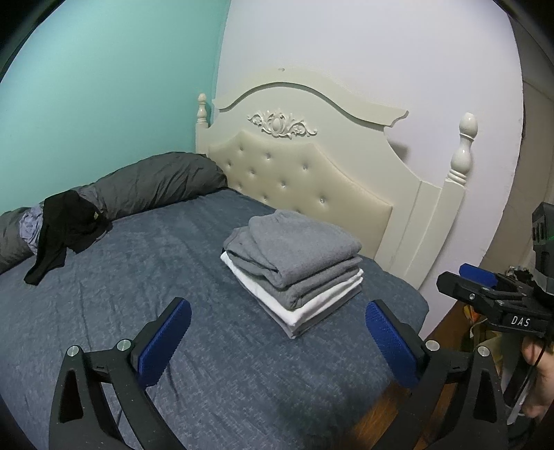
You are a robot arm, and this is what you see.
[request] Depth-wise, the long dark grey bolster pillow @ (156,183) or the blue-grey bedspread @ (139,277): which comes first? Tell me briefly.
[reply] The blue-grey bedspread, it seems.
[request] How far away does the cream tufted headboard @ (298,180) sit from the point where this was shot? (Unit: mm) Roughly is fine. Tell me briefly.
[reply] Depth: 799 mm.
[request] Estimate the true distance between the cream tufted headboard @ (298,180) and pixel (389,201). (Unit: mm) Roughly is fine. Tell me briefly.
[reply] 354 mm
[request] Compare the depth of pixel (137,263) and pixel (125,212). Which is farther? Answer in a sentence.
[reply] Pixel (125,212) lies farther out.
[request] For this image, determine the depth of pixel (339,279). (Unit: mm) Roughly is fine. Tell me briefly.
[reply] About 462 mm.
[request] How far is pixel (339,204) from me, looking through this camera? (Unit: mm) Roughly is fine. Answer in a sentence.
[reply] That's 708 mm.
